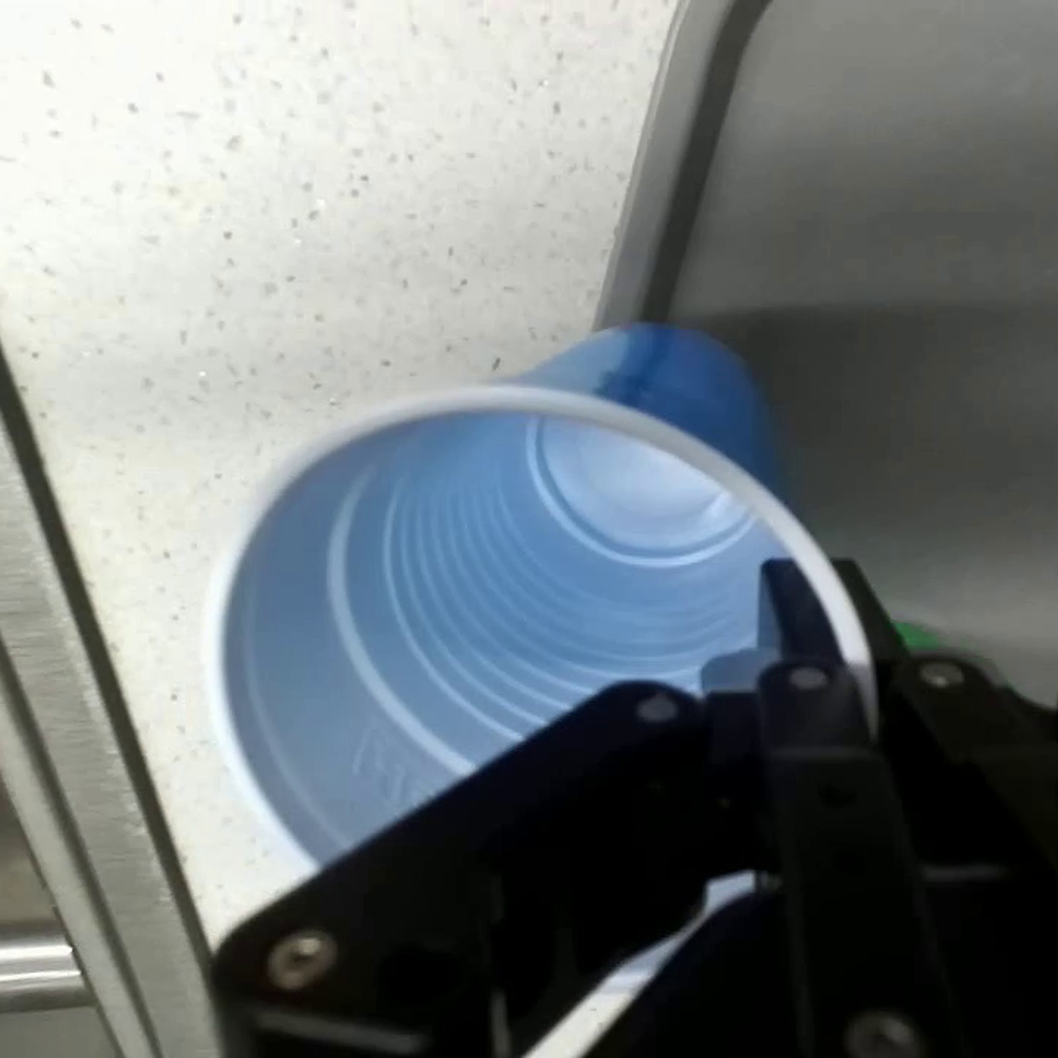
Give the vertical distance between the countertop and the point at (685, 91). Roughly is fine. It's 17 mm up.
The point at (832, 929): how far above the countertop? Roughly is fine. Its height is 227 mm.
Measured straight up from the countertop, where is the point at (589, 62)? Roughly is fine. It's 0 mm up.
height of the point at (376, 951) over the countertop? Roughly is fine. Its height is 221 mm.
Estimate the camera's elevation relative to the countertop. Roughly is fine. It's 283 mm up.
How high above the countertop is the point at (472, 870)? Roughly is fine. It's 212 mm up.
